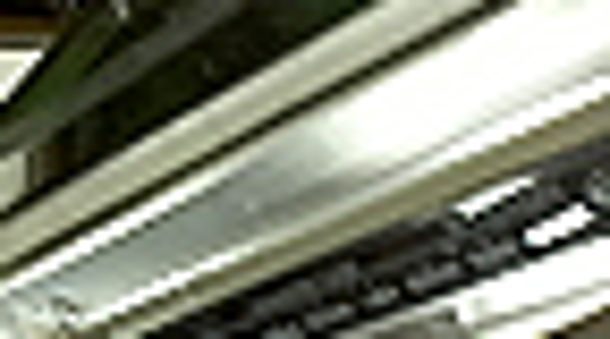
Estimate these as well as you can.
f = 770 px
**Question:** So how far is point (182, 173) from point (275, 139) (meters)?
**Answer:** approx. 0.038m

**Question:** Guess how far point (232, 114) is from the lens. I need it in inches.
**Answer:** approx. 9.8in

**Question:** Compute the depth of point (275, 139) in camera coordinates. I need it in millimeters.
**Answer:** approx. 232mm

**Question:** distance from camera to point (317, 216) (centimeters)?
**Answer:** approx. 23.9cm

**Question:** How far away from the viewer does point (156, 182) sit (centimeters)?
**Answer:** approx. 26.0cm

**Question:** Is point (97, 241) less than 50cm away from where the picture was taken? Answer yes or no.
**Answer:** yes

